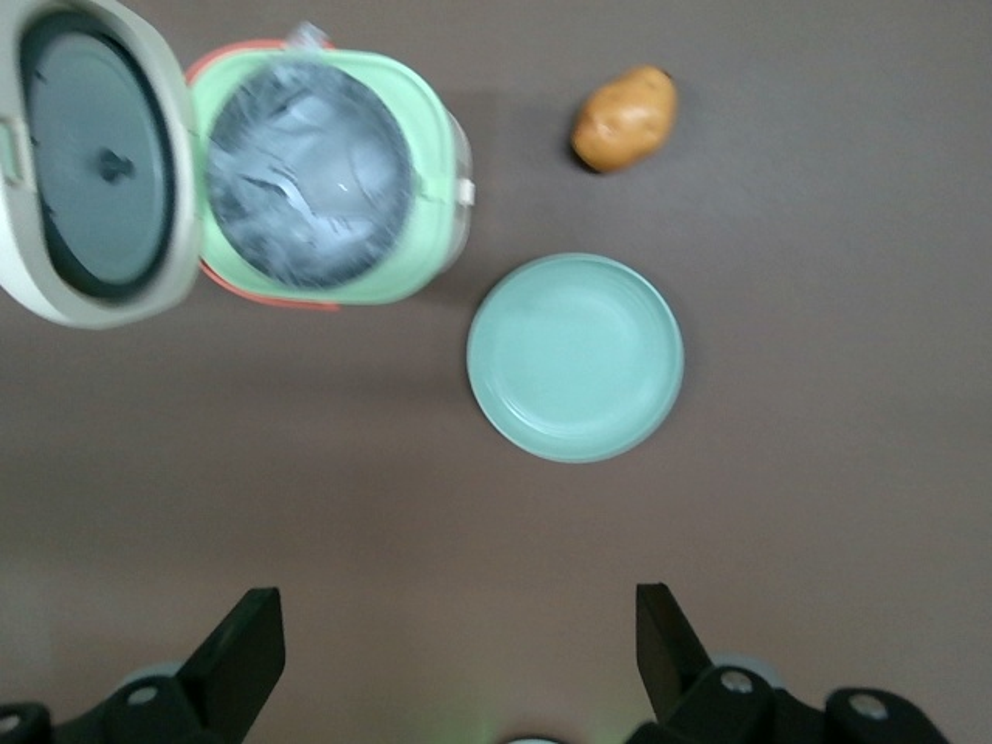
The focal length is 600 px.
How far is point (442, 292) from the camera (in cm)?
57.8
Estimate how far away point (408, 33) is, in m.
0.523
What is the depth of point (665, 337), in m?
0.557
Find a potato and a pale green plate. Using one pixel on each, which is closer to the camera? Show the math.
Potato: pixel (625, 120), depth ≈ 47.4 cm
Pale green plate: pixel (577, 360), depth ≈ 57.7 cm
Comparison: 47.4 < 57.7
Closer to the camera: potato
